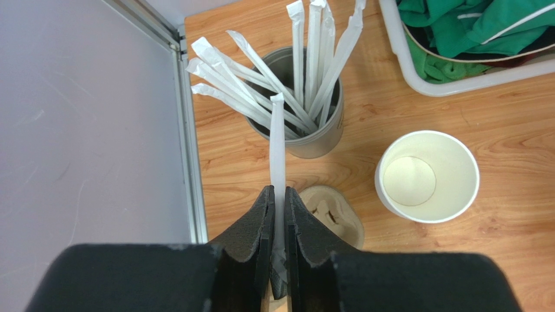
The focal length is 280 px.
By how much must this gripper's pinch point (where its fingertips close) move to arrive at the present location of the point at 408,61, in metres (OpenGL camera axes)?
(0.144, 0.129, -0.166)

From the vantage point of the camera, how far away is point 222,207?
46.1 cm

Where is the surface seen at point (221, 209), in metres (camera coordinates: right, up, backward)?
(-0.099, -0.083, -0.462)

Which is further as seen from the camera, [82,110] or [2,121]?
[82,110]

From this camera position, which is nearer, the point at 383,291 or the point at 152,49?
the point at 383,291

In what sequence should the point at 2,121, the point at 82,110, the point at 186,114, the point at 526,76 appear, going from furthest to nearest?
the point at 186,114, the point at 82,110, the point at 526,76, the point at 2,121

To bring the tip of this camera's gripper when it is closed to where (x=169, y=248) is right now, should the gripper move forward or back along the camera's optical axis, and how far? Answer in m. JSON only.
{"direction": "back", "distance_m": 0.116}

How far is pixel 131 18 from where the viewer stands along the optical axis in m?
0.457

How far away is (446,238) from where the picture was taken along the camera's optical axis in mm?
383

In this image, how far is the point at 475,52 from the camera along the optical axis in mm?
301

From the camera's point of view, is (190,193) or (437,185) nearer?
(437,185)

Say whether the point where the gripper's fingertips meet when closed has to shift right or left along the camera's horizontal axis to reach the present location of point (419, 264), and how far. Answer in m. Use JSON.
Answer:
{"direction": "right", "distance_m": 0.016}

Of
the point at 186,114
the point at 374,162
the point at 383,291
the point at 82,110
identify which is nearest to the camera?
the point at 383,291

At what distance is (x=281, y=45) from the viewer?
0.467 meters

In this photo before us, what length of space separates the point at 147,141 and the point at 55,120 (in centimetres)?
14.5

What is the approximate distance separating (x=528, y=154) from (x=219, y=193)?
0.447 meters

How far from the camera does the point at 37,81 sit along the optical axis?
0.978ft

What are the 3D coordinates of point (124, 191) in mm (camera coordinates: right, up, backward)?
(-217, -45, -386)

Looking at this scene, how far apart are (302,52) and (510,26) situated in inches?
7.77

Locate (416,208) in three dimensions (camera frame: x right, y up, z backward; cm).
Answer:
(15.7, -5.9, -32.8)

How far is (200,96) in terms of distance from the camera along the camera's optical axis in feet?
1.615

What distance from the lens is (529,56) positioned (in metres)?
0.294

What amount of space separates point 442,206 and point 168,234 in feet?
1.297

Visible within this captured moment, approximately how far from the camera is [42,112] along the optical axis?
29.6cm

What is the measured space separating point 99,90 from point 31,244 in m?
0.204

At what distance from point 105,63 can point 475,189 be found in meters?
0.476

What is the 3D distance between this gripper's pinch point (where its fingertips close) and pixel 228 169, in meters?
0.328
